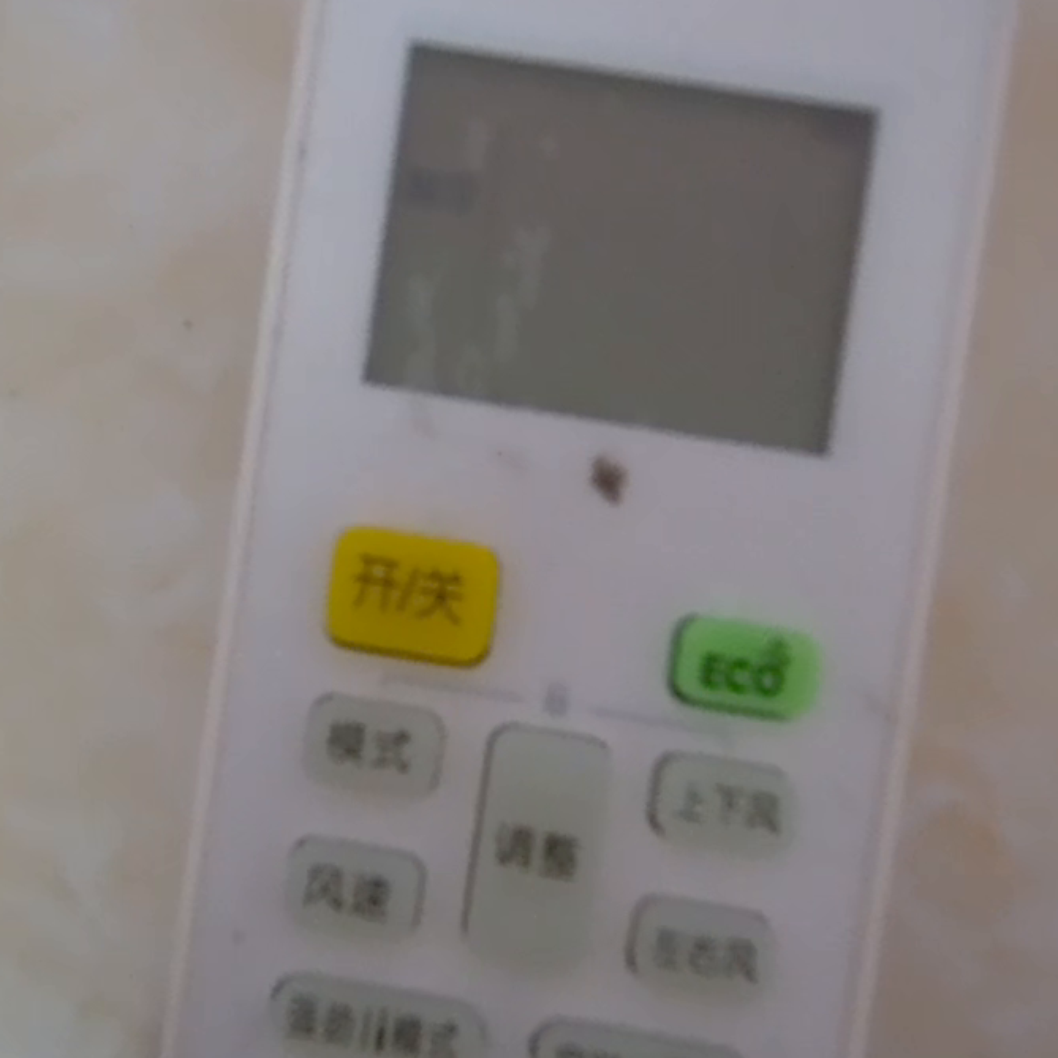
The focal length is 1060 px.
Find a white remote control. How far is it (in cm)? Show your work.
Position in the image: (642, 119)
Edges: (218, 666), (902, 763)
Size in the image = √((902 − 218)² + (763 − 666)²) = 691 px
Real size ≈ 5.3 cm
Depth = focal length × real size ÷ size in the image = 1060 × 5.3 ÷ 691 = 8.1 cm
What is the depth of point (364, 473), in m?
0.082
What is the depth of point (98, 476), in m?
0.100
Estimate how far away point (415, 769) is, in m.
0.082
